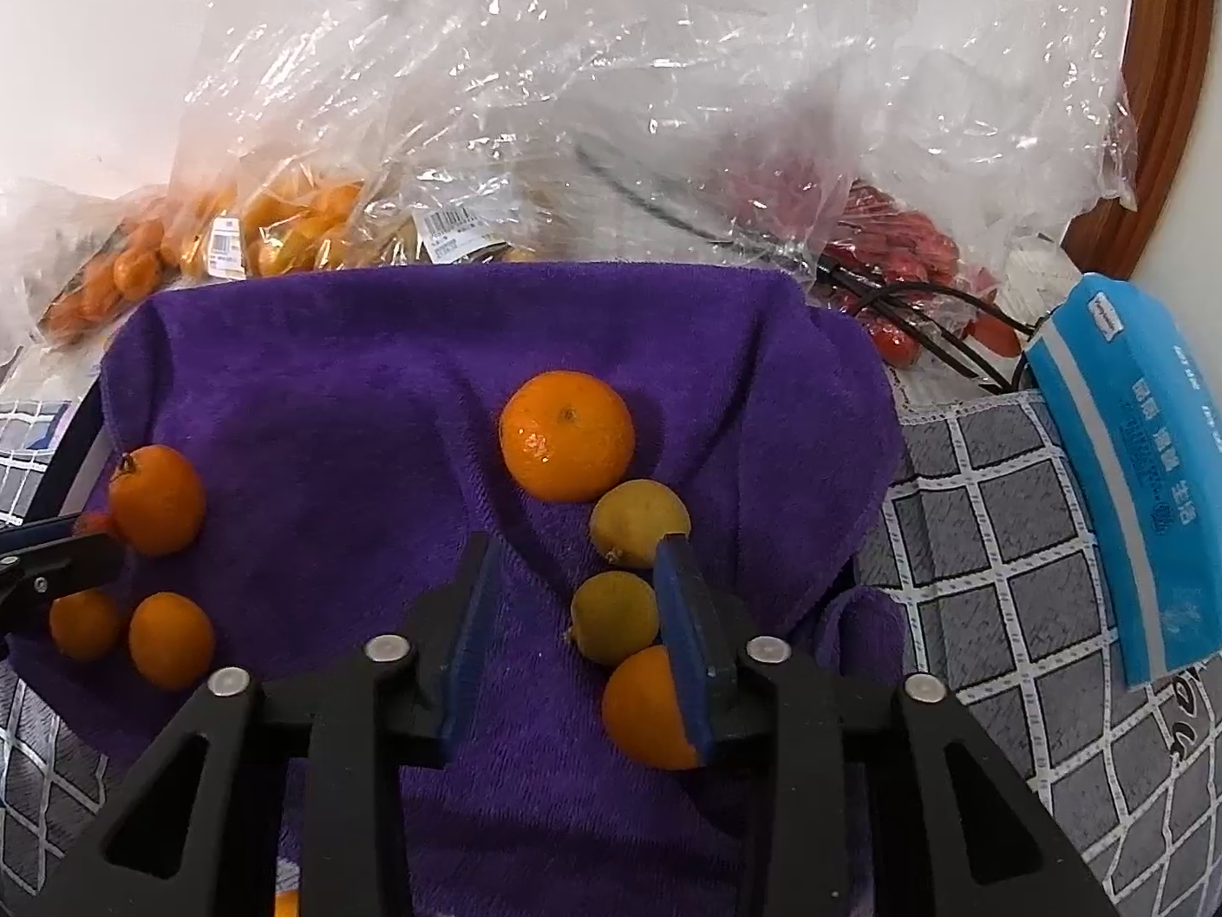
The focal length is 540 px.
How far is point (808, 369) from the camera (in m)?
0.16
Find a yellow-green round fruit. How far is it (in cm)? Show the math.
Position in the image: (637, 513)
Edges: (602, 554), (672, 491)
Size in pixels = √((672 − 602)² + (554 − 491)²) = 94 px
Real size ≈ 2.6 cm
Distance from the camera = focal length × real size / size in pixels = 540 × 2.6 / 94 = 14.9 cm
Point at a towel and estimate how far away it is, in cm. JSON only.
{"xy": [333, 407], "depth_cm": 20.4}
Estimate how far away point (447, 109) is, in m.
0.20
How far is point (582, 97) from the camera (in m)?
0.17
